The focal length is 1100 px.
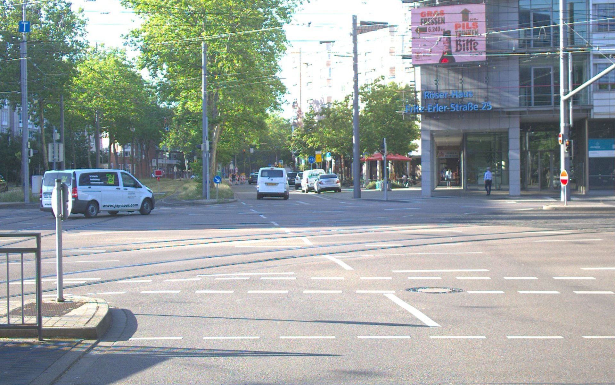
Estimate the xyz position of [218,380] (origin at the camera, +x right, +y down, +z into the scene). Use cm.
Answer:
(-65, 144, 826)

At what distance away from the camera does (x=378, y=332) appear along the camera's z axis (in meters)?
10.8

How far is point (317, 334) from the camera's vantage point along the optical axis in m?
10.5

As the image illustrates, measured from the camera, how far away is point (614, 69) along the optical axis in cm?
6008

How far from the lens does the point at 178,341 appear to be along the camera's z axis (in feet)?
33.2

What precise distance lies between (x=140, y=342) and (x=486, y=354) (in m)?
3.18

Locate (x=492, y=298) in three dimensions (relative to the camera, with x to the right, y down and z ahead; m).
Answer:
(2.33, 1.36, 13.67)

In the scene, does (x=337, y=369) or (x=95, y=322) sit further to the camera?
(x=95, y=322)

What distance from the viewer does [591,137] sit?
65.1 meters

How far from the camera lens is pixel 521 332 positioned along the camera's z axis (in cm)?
1076

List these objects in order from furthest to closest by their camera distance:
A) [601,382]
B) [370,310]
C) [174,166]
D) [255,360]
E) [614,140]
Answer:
[174,166], [614,140], [370,310], [255,360], [601,382]

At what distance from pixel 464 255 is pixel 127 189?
24743 mm

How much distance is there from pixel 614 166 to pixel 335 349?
55.4 m

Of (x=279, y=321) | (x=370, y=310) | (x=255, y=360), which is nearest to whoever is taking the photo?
(x=255, y=360)

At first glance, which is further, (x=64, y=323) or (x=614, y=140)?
(x=614, y=140)

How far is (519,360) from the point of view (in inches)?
360

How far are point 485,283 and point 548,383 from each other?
7.34 meters

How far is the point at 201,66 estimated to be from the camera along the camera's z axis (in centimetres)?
6783

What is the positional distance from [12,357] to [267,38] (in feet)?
218

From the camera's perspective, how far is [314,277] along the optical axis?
646 inches

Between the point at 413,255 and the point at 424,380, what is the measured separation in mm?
11989

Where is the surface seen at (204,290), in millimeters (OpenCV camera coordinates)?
(-1347, 1341, 14595)

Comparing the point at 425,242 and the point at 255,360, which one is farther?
the point at 425,242
